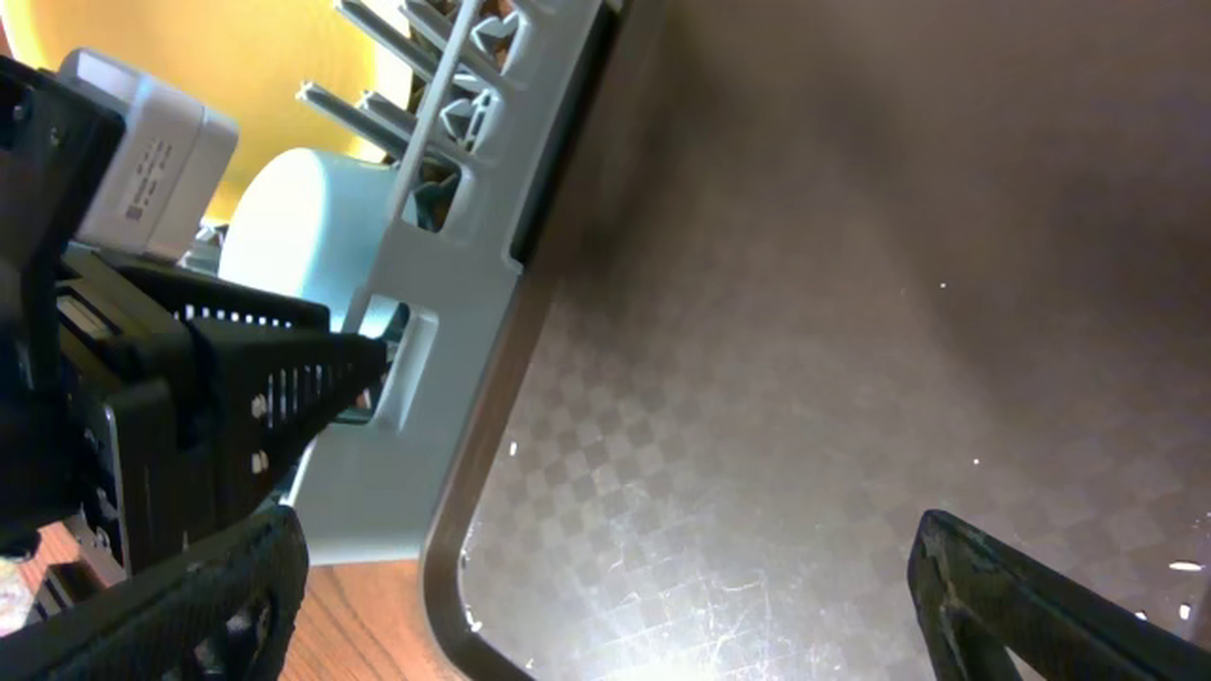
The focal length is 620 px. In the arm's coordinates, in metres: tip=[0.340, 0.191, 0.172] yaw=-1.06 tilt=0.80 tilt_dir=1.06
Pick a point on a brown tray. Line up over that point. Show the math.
Brown tray: at (814, 360)
Spot straight below the gripper: (812, 515)
Error right in the picture ≈ 0.006 m
Error up in the picture ≈ 0.063 m
Picture right, in the arm's axes = (cos(yaw), sin(yaw)) = (cos(-1.06), sin(-1.06)) = (0.489, -0.872)
Picture up, in the arm's axes = (-sin(yaw), cos(yaw)) = (0.872, 0.489)
Move = error right × picture right + error up × picture up = 0.006 × (0.489, -0.872) + 0.063 × (0.872, 0.489) = (0.058, 0.026) m
Target = tip + move = (0.340, 0.191) + (0.058, 0.026) = (0.398, 0.217) m
Distance to move = √(0.058² + 0.026²) = 0.064 m
Lined up before the move (within 0.02 m)? 0.064 ≥ 0.02, so no
